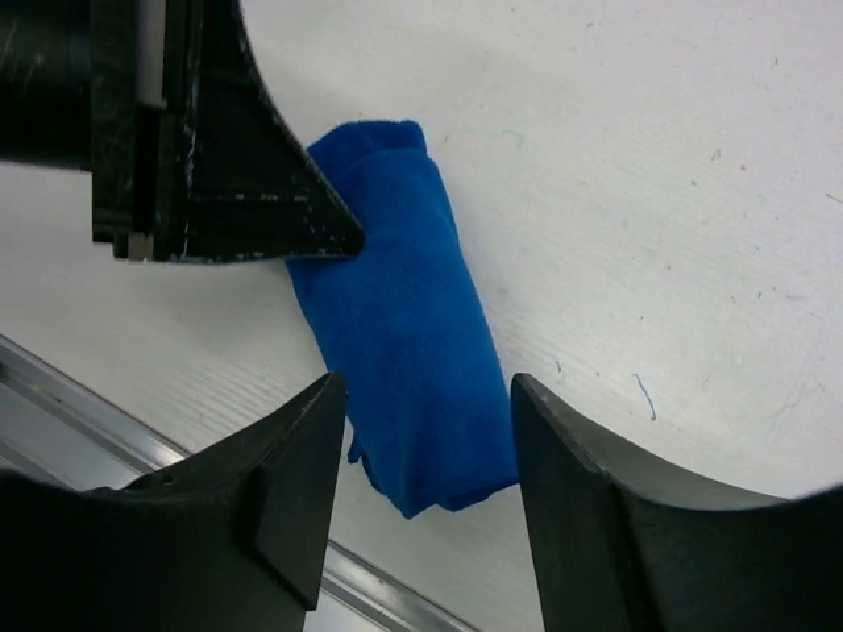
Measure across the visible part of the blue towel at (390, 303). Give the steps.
Real span ≈ 16.9 cm
Endpoints: (335, 129), (455, 510)
Apparent span = √((455 − 335)² + (510 − 129)²) = 399 px
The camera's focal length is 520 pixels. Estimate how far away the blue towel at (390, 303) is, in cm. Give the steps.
Depth = focal length × real span / apparent span = 520 × 16.9 / 399 = 22.0 cm
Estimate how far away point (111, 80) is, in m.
0.13
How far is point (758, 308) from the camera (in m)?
0.26
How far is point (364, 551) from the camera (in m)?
0.24
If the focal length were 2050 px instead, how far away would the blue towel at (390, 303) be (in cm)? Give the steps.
Depth = focal length × real span / apparent span = 2050 × 16.9 / 399 = 86.8 cm
